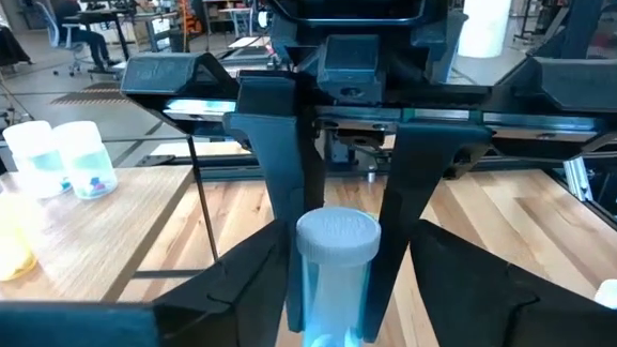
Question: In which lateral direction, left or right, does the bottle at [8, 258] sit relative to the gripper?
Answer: Should be left.

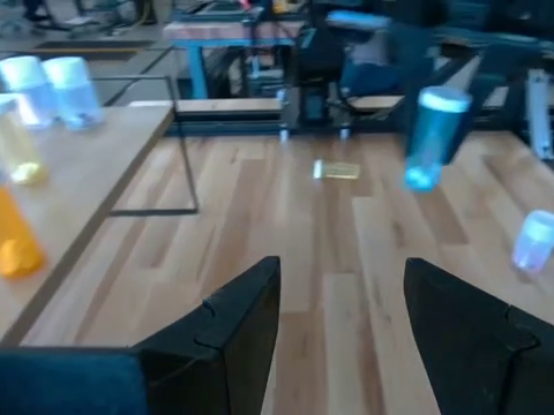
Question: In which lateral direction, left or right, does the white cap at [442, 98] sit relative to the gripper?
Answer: Should be right.

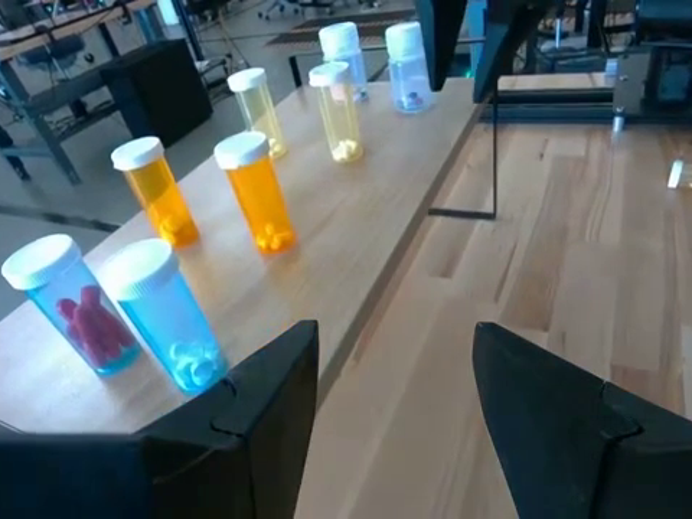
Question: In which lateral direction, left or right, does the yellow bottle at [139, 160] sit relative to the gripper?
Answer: Should be left.

